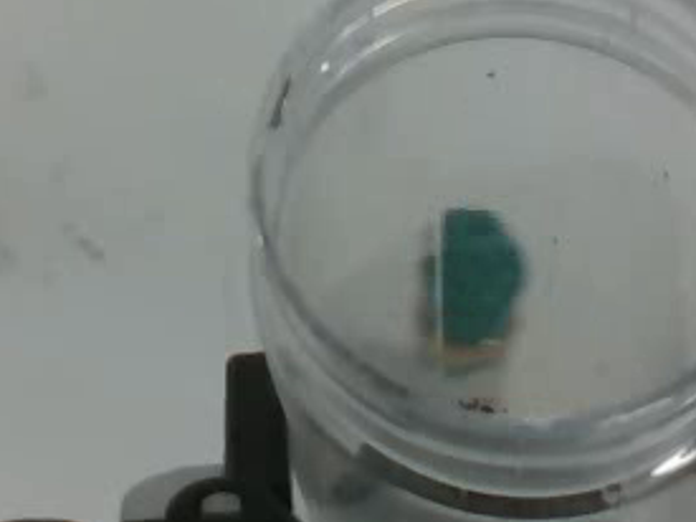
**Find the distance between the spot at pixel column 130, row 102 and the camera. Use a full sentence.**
Looking through the camera, the spot at pixel column 130, row 102 is about 646 mm away.

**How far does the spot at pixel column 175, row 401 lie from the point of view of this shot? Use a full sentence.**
The z-distance from the camera to the spot at pixel column 175, row 401 is 563 mm.

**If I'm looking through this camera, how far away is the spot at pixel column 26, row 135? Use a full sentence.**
From where the picture was taken, the spot at pixel column 26, row 135 is about 634 mm away.

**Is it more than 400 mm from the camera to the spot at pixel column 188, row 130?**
yes

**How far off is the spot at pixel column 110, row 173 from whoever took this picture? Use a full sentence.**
Seen from the camera, the spot at pixel column 110, row 173 lies at a depth of 624 mm.

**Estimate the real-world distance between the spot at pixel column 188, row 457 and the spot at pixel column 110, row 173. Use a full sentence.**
The spot at pixel column 110, row 173 lies at a distance from the spot at pixel column 188, row 457 of about 136 mm.

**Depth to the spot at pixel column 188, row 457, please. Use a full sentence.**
Along the camera's viewing axis, the spot at pixel column 188, row 457 is 549 mm out.

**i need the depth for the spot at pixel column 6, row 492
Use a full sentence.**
The z-distance from the camera to the spot at pixel column 6, row 492 is 539 mm.

